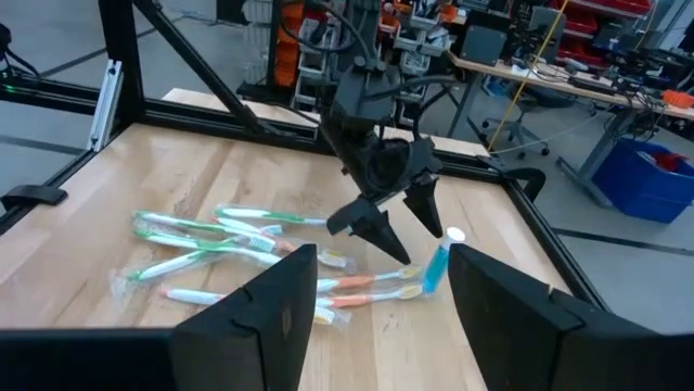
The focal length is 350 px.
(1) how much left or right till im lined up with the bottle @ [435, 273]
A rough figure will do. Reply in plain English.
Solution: The arm's lateral step to align the jaws with the bottle @ [435, 273] is 9 centimetres to the right.
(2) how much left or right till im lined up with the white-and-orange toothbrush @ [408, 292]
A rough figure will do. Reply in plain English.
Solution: The arm's lateral step to align the jaws with the white-and-orange toothbrush @ [408, 292] is 6 centimetres to the right.
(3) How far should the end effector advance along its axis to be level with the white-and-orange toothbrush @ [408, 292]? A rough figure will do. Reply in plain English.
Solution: Along the tool axis, the white-and-orange toothbrush @ [408, 292] sits beyond the tool tip by 27 centimetres.
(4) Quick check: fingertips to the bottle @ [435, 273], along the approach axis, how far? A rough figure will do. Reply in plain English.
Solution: Looking down the gripper's axis, the fingertips are behind the bottle @ [435, 273] by 27 centimetres.
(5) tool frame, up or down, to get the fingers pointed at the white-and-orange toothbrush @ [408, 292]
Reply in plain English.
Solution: In gripper coordinates, pointing straight at the white-and-orange toothbrush @ [408, 292] requires the gripper to move down.
